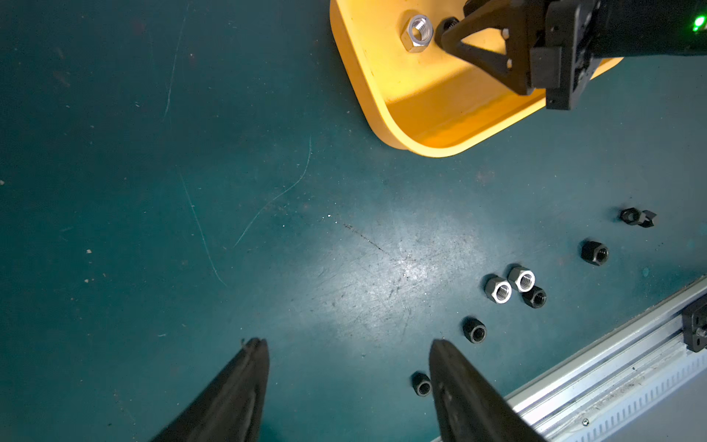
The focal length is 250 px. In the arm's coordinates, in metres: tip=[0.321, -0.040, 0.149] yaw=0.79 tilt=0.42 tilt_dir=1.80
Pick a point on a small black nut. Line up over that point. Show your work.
Small black nut: at (536, 297)
Where the gripper would land: (315, 253)
Error right in the picture ≈ 0.258 m
Error up in the picture ≈ -0.066 m
Picture right, in the arm's axes = (cos(yaw), sin(yaw)) = (cos(0.79), sin(0.79)) = (0.704, 0.710)
Picture up, in the arm's axes = (-sin(yaw), cos(yaw)) = (-0.710, 0.704)
Move = error right × picture right + error up × picture up = 0.258 × (0.704, 0.710) + (-0.066) × (-0.710, 0.704) = (0.228, 0.137) m
Target = tip + move = (0.321, -0.040) + (0.228, 0.137) = (0.549, 0.097) m
Length of the move = √(0.228² + 0.137²) = 0.266 m
Lined up before the move (within 0.02 m)? 0.266 ≥ 0.02, so no
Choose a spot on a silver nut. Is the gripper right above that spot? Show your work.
Silver nut: at (416, 37)
Where the gripper would land: (315, 253)
Error right in the picture ≈ 0.092 m
Error up in the picture ≈ 0.181 m
Picture right, in the arm's axes = (cos(yaw), sin(yaw)) = (cos(0.79), sin(0.79)) = (0.704, 0.710)
Picture up, in the arm's axes = (-sin(yaw), cos(yaw)) = (-0.710, 0.704)
Move = error right × picture right + error up × picture up = 0.092 × (0.704, 0.710) + 0.181 × (-0.710, 0.704) = (-0.064, 0.193) m
Target = tip + move = (0.321, -0.040) + (-0.064, 0.193) = (0.257, 0.153) m
Length of the move = √((-0.064)² + 0.193²) = 0.203 m
Lined up (within 0.02 m)? 0.203 ≥ 0.02, so no
